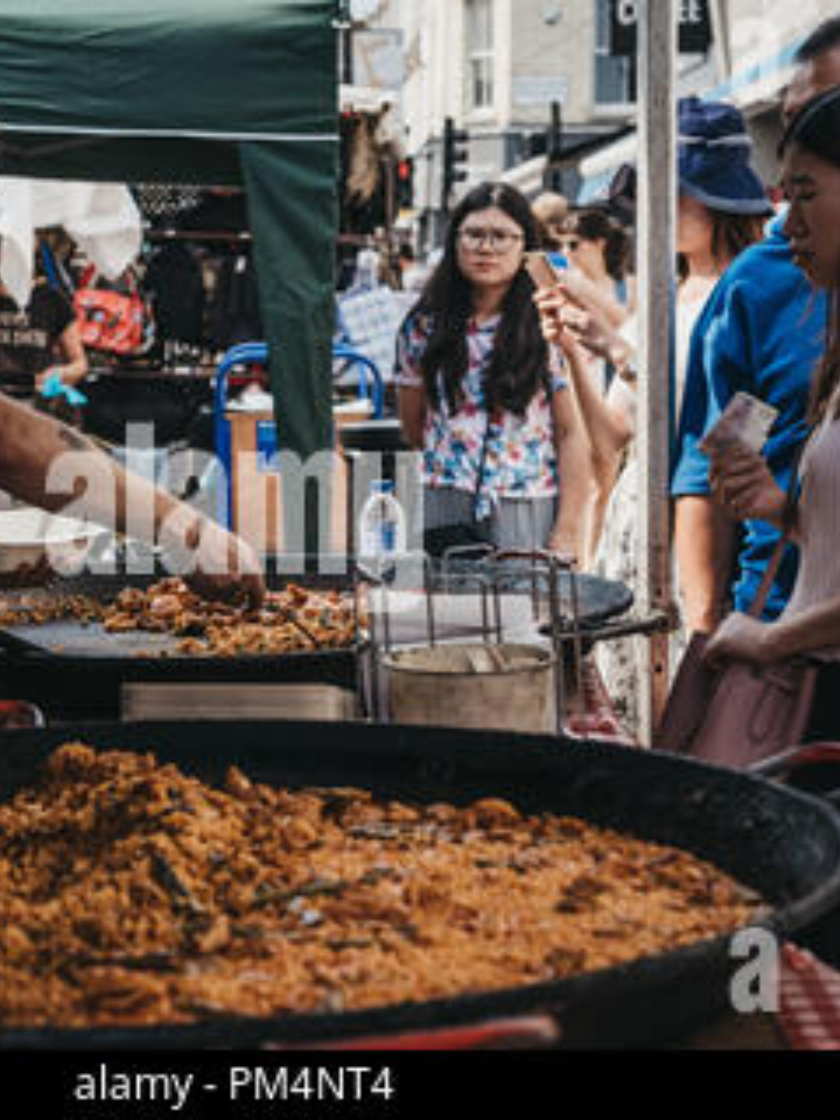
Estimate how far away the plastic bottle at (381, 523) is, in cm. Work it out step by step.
Edge pixels: (382, 479), (380, 580)
Real size ≈ 33.3 cm
Size in the image = √((382 - 380)² + (580 - 479)²) = 101 px
Focal length ≈ 1530 px
Depth = focal length · real size / size in the image = 1530 · 33.3 / 101 = 504.4 cm
